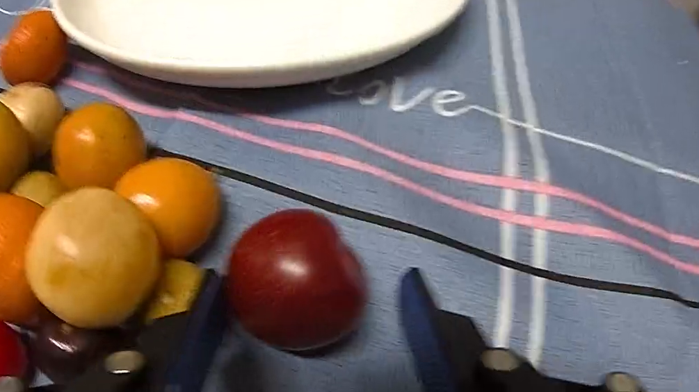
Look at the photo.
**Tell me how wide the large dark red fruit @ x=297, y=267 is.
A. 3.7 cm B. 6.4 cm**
A. 3.7 cm

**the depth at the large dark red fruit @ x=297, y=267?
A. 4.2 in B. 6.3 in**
A. 4.2 in

